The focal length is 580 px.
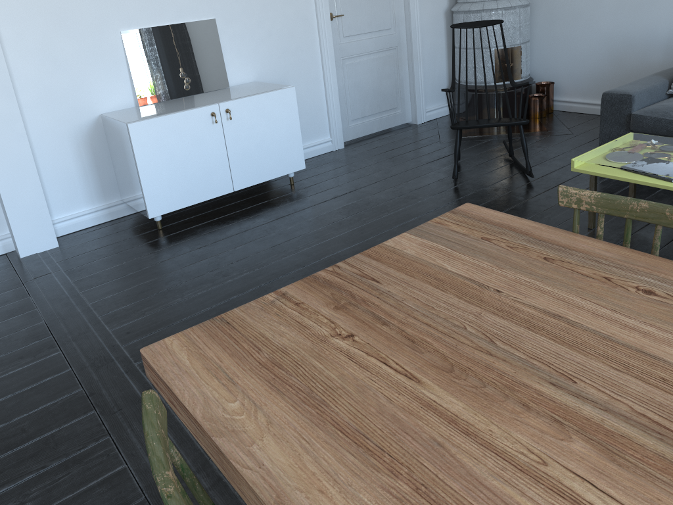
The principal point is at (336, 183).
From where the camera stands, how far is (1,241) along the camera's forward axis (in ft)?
12.0

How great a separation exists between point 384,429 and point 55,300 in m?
2.57

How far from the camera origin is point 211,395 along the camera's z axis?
1023 millimetres

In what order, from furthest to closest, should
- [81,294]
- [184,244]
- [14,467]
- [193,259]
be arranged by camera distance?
[184,244] → [193,259] → [81,294] → [14,467]

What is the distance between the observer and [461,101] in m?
5.65

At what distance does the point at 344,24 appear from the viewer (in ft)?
16.4

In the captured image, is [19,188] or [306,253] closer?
[306,253]

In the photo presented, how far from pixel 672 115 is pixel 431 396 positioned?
3.47 metres

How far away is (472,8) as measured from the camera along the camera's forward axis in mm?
5249

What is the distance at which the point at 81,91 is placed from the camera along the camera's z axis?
3.77 meters

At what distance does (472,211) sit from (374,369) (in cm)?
75

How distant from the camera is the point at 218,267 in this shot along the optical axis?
3149mm

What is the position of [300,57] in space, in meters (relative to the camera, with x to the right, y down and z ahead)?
(-0.30, -1.03, 4.73)

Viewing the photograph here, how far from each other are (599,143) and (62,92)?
366 centimetres

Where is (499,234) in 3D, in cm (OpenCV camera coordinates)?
(43, 13, 152)

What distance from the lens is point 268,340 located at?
1.17 meters

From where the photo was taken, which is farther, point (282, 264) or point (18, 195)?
point (18, 195)

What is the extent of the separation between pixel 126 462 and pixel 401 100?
430 cm

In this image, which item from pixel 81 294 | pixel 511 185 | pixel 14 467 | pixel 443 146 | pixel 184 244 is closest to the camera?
pixel 14 467

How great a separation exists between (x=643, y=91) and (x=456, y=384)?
11.9ft

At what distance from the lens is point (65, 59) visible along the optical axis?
12.1ft

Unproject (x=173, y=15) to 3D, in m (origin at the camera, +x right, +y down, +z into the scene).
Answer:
(-1.13, -1.17, 4.04)

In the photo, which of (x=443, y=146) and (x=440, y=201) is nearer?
(x=440, y=201)
